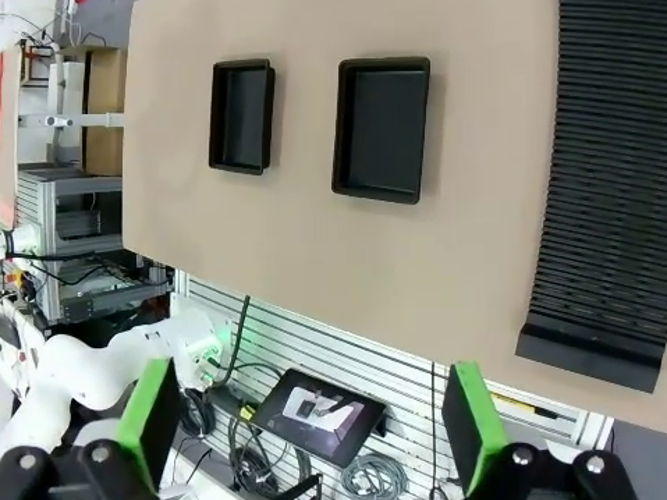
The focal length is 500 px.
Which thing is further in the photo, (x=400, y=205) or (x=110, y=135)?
(x=110, y=135)

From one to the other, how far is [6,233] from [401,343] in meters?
1.787

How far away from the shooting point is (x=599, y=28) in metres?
0.464

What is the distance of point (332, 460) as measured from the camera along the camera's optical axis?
0.843 metres

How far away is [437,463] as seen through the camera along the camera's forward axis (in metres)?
0.849

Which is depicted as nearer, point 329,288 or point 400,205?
point 400,205

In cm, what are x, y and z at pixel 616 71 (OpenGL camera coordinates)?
(31.4, 19.2, -46.3)

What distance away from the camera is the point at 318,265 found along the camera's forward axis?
78.1 centimetres

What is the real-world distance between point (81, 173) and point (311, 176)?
6.243 feet

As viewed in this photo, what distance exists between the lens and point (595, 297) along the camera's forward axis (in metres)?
0.517

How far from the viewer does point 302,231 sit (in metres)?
0.793

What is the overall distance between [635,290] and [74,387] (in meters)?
0.963

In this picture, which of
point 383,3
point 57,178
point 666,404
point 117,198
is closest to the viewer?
point 666,404

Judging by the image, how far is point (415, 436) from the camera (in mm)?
874

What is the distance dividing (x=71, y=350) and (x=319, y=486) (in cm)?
61.0

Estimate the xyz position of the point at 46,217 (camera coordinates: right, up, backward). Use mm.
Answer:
(-1182, 126, -1819)

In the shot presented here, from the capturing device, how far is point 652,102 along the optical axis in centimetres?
44.5

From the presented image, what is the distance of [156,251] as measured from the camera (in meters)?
1.051

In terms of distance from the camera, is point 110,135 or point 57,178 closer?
point 57,178

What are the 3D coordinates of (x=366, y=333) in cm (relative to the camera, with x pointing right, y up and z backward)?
(5.1, -12.6, -74.3)

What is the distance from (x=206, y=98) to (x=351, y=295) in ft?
1.521

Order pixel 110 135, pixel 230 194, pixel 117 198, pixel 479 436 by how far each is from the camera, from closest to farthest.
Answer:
pixel 479 436 → pixel 230 194 → pixel 110 135 → pixel 117 198

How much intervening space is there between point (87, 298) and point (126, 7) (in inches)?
66.91
